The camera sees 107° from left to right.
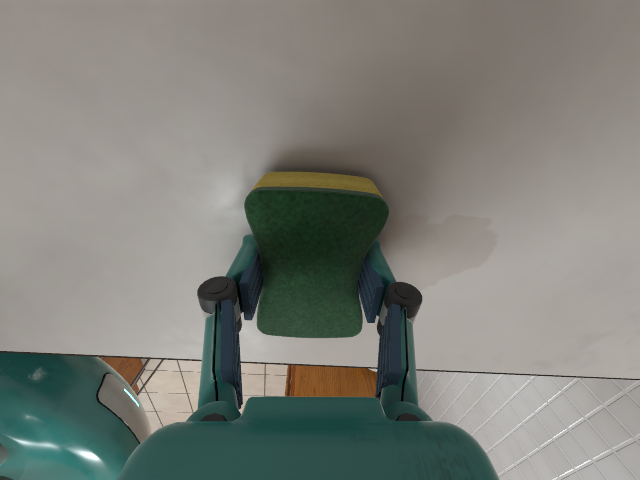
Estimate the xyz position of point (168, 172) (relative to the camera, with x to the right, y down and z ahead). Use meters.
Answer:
(-0.080, -0.036, 0.125)

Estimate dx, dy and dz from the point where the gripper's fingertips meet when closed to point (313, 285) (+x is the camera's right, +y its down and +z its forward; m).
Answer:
(0.001, 0.010, -0.009)

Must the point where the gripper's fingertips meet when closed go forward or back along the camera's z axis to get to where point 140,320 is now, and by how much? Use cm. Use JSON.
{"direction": "forward", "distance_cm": 4.6}

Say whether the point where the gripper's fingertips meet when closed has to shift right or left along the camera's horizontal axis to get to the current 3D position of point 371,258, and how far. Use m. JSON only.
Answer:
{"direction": "right", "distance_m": 0.031}

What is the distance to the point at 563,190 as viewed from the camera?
138mm

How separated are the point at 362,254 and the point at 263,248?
0.049 meters

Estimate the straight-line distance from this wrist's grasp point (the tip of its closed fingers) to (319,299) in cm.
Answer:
2.0

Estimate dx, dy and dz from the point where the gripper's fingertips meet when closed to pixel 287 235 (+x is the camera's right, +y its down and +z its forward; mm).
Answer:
(-10, -16, -25)

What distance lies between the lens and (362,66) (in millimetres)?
104

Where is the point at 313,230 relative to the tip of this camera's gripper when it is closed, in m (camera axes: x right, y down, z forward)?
(0.002, -0.018, -0.026)

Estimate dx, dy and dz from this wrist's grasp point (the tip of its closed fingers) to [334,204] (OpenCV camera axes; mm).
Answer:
(11, -29, -33)

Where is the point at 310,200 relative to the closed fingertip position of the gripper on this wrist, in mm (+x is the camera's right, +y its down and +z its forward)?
(1, -31, -34)

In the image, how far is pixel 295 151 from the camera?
4.79 inches

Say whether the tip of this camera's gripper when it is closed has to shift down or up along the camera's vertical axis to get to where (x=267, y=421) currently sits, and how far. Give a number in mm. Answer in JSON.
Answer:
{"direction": "down", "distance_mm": 25}

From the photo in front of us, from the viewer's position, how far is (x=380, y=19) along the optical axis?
9.6 centimetres

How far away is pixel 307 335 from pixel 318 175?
0.316ft

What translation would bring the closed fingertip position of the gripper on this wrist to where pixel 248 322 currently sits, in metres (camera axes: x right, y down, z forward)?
(-0.052, 0.051, 0.052)

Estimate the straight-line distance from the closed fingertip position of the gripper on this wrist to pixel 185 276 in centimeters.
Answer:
9.1

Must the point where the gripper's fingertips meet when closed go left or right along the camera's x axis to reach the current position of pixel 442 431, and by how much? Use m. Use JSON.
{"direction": "right", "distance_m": 0.030}

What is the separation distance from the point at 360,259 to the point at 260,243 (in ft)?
0.165
